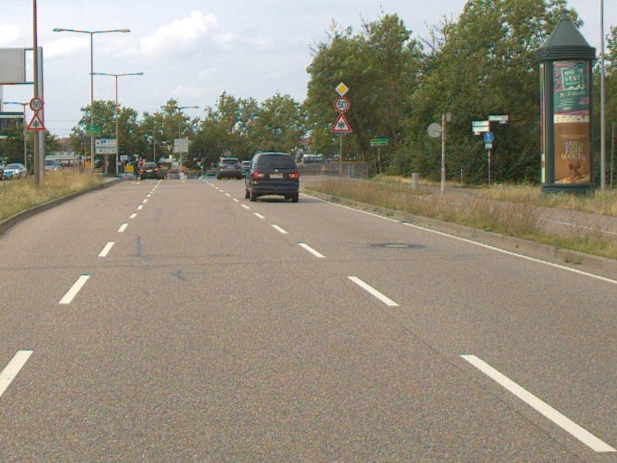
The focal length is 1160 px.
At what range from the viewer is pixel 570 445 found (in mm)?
6398

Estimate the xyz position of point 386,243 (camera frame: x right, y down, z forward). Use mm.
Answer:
(1392, 196, 21240)

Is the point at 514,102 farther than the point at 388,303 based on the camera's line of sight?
Yes

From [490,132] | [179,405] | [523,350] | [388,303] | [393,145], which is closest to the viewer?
[179,405]

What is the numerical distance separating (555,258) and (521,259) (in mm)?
535

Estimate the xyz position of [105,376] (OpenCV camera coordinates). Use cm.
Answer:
(-143, 98, 816)

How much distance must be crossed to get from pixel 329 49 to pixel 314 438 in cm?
6818

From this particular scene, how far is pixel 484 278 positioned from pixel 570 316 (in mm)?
3598

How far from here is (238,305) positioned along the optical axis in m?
12.1

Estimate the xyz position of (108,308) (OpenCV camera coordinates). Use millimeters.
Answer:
(-2026, 751, 11673)

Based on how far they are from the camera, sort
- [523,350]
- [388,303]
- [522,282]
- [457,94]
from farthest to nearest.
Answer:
[457,94] > [522,282] > [388,303] > [523,350]

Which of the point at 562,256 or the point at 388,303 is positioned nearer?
the point at 388,303

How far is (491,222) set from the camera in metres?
24.0

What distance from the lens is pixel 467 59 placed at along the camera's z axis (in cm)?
6545

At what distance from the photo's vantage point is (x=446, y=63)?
72.6 m

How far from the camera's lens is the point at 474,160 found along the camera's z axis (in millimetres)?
64932

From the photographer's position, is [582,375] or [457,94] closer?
[582,375]

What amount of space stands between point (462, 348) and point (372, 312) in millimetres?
2143

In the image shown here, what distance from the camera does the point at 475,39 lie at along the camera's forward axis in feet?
205

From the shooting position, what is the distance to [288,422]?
6.92 metres

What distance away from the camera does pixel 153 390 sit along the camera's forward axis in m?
7.70

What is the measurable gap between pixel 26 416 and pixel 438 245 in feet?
48.7

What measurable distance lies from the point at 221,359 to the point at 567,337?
3241 mm
